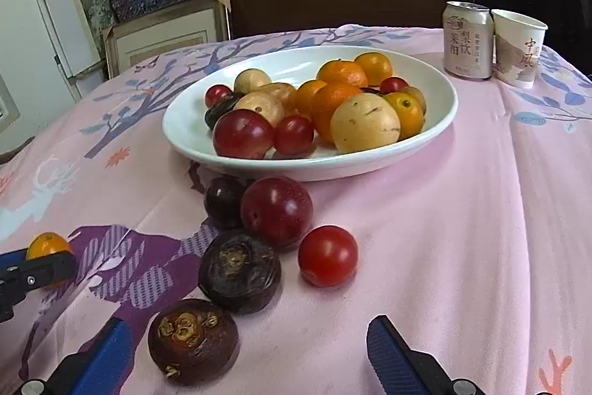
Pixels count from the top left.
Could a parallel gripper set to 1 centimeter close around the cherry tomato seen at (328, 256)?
no
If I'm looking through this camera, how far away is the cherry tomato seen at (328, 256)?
approximately 15.0 centimeters
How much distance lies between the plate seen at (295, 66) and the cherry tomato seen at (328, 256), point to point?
approximately 28.6 centimeters
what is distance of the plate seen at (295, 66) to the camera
approximately 35.1 centimeters
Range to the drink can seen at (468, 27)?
approximately 25.5 centimeters
